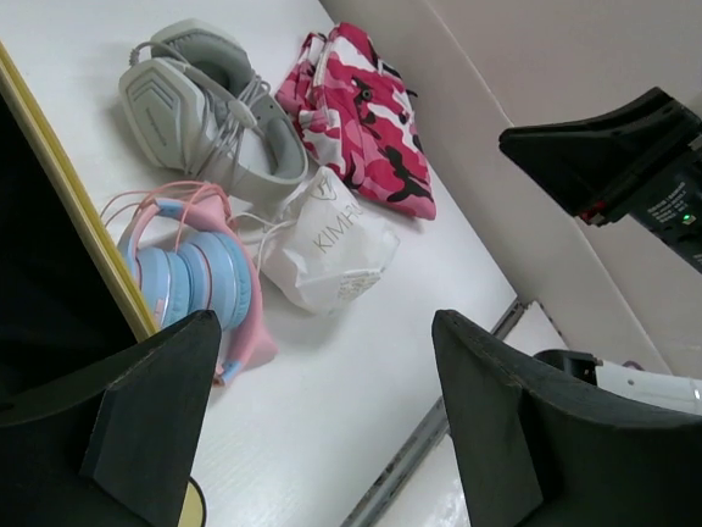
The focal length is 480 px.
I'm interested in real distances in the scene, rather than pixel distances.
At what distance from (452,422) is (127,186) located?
1.363 feet

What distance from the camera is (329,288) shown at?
0.453 m

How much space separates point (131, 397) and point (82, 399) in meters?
0.012

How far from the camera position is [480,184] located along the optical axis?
865 mm

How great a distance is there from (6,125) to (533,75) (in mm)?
715

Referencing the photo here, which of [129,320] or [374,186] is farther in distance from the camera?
[374,186]

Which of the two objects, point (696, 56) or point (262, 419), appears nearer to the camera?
point (262, 419)

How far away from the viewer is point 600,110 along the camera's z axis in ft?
2.366

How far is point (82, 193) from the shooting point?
295 mm

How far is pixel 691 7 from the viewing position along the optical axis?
628 millimetres

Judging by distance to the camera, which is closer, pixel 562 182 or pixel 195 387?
pixel 195 387

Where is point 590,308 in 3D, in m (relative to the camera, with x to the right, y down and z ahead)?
(0.414, 0.077, 0.826)

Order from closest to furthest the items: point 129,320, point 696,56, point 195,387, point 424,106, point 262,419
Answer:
point 195,387, point 129,320, point 262,419, point 696,56, point 424,106

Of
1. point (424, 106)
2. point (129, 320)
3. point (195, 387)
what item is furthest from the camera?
point (424, 106)

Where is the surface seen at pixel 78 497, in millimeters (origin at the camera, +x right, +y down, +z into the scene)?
(-41, 35, 71)

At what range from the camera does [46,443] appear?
0.207 feet

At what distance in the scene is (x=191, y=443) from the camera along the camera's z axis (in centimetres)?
12.3

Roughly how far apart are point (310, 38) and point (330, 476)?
63.9 cm

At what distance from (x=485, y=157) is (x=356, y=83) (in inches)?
10.62

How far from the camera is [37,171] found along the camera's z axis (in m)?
0.307

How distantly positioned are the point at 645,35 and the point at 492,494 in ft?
2.542

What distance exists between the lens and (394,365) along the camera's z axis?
1.893ft

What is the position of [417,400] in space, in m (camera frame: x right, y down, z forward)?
(0.080, 0.166, 0.577)
